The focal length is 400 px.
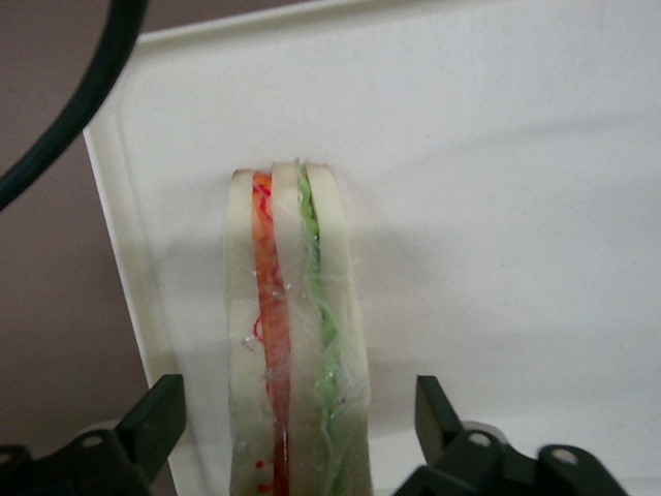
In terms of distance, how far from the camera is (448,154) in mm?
183

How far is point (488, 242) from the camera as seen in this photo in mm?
190

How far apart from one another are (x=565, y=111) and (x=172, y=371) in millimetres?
232

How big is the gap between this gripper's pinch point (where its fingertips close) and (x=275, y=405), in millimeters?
17

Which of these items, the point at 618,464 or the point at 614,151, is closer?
the point at 614,151

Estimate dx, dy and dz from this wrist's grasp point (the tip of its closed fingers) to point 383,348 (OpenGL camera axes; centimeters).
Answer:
(3.8, 0.4, -4.2)

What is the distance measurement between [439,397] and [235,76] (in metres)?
0.159

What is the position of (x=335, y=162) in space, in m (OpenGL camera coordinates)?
(0.001, 0.042, -0.187)

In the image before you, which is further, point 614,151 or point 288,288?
point 614,151

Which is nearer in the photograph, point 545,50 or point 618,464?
point 545,50

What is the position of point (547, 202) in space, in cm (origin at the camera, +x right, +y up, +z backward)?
(9.9, 2.4, -18.3)

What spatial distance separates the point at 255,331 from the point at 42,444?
19.3cm

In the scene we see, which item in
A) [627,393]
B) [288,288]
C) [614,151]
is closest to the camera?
[288,288]

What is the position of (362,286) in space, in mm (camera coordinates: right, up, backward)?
(14, -17, -199)

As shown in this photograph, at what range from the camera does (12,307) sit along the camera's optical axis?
0.224 m

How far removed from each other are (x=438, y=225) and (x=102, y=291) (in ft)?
0.592

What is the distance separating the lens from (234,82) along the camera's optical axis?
183 millimetres

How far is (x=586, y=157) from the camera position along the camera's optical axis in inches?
7.00

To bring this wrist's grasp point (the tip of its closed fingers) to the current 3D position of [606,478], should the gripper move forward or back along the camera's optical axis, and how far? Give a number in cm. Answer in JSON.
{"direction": "back", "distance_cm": 7.4}

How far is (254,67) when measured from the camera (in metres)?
0.181

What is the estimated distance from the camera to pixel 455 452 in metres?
0.100

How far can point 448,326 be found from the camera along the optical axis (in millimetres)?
200

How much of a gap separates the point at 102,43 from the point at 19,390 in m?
0.202

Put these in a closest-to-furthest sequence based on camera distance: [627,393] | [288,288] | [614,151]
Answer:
[288,288] < [614,151] < [627,393]

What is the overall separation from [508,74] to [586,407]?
0.550ft

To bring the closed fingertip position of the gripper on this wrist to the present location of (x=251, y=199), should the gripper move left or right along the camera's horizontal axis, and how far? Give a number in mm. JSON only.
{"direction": "left", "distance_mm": 22}

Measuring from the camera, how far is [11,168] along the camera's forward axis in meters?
0.197
